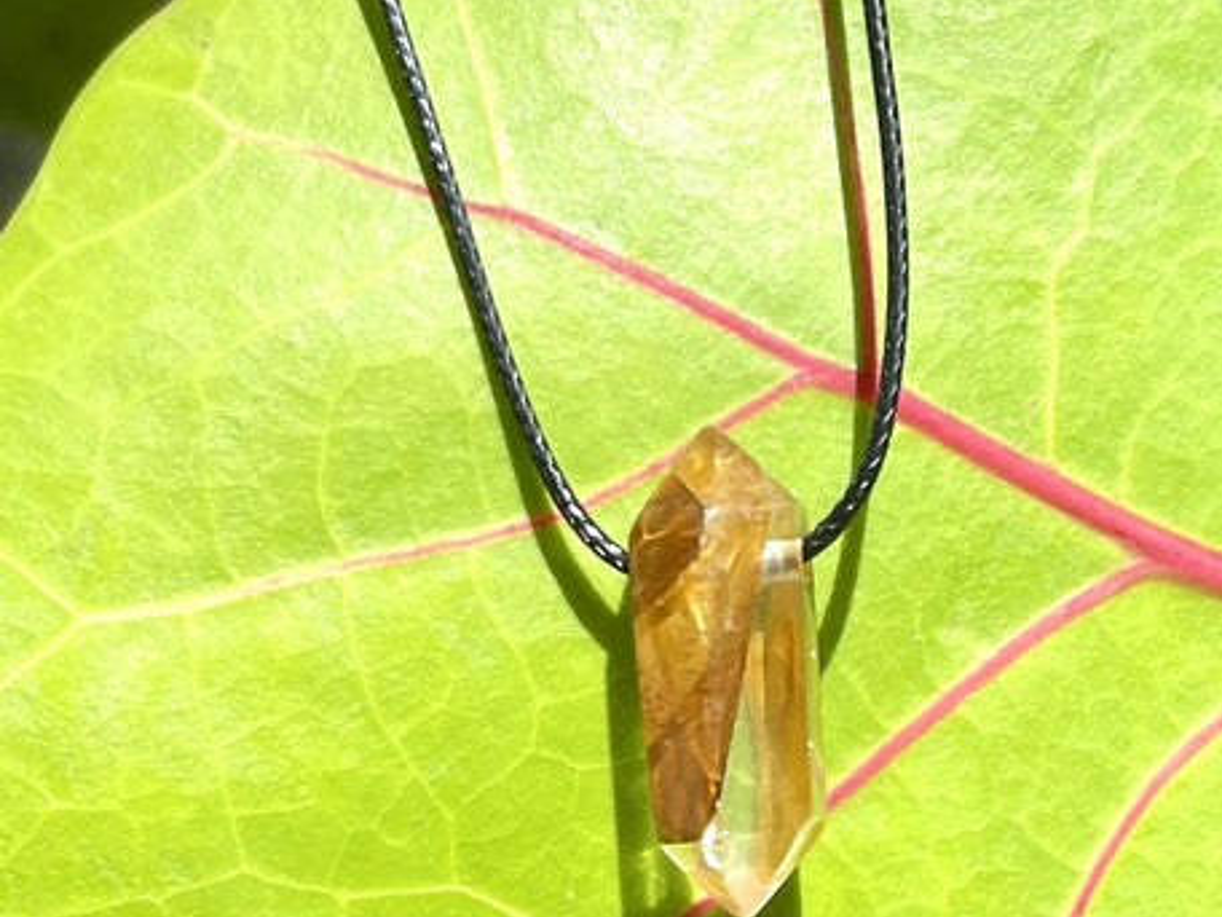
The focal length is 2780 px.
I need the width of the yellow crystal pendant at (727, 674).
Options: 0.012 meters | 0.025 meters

0.012 meters

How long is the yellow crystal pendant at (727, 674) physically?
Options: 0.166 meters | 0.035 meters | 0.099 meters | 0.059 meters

0.035 meters

